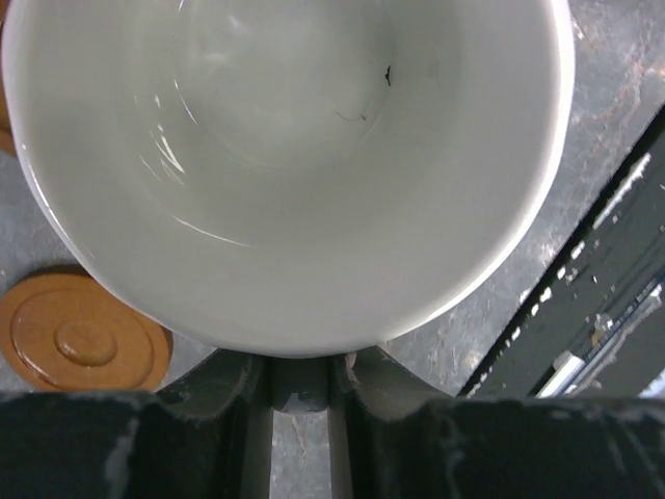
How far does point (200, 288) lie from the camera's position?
97mm

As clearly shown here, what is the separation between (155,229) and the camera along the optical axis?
9.9 centimetres

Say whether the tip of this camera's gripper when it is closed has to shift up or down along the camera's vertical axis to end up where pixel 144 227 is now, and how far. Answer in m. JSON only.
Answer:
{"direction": "up", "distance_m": 0.024}

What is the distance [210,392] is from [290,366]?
3.2cm

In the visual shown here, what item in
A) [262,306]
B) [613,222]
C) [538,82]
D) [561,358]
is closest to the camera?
[538,82]

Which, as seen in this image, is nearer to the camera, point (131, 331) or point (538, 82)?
point (538, 82)

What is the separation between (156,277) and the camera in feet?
0.304

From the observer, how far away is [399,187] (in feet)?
0.366

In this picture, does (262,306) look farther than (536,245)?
No

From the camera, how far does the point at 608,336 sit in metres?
0.307

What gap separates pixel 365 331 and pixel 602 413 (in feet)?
0.202

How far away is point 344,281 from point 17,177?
22.1 centimetres

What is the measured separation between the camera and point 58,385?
292 millimetres

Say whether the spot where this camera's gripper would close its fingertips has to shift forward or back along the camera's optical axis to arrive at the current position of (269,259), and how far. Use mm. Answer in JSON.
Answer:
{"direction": "back", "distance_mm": 41}

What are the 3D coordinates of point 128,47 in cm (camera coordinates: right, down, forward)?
(-4.8, -4.7, 10.1)

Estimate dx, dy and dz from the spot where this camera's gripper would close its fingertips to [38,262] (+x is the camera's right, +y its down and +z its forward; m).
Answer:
(-0.165, -0.011, 0.108)

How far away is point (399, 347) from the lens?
11.97 inches

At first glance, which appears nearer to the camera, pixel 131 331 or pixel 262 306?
pixel 262 306

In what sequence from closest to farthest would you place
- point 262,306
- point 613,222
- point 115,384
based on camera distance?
1. point 262,306
2. point 613,222
3. point 115,384

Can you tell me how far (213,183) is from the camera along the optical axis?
0.410ft

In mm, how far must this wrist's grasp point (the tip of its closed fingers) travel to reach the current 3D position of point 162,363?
181

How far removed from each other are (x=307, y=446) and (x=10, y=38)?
0.338 meters

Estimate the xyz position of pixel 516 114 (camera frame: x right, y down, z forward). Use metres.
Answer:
(0.033, -0.024, 0.083)

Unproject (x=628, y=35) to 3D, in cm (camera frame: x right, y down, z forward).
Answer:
(13.9, -10.1, 21.8)

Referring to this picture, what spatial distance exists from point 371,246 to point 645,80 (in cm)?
20.8

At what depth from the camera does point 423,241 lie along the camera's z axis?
0.098 m

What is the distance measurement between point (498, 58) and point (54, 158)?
0.085 metres
